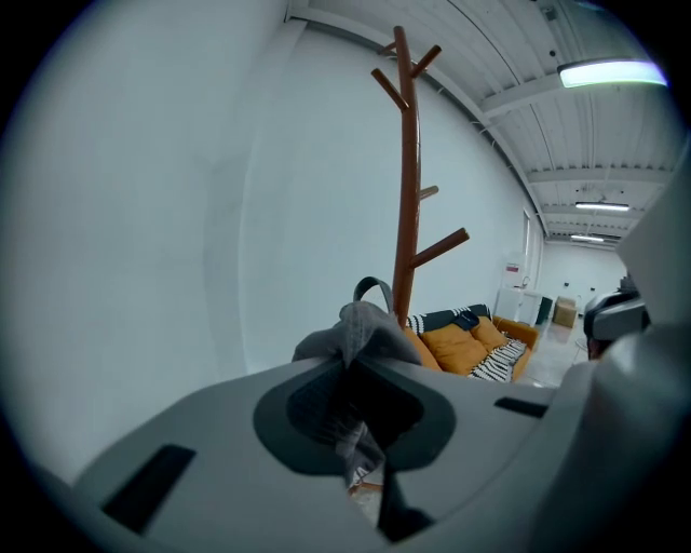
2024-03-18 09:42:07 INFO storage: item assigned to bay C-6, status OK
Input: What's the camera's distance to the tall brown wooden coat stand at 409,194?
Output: 22.6 cm
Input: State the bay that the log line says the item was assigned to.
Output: Bay C-6
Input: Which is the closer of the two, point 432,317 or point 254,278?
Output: point 254,278
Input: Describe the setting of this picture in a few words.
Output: A large white-walled indoor room
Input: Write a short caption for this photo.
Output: A gripper holds a grey fabric item near a brown coat stand, with a cushioned sofa in the background.
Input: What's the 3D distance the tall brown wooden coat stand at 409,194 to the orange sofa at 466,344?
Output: 117.2 cm
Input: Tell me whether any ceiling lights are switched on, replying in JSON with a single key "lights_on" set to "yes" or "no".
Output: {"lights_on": "yes"}
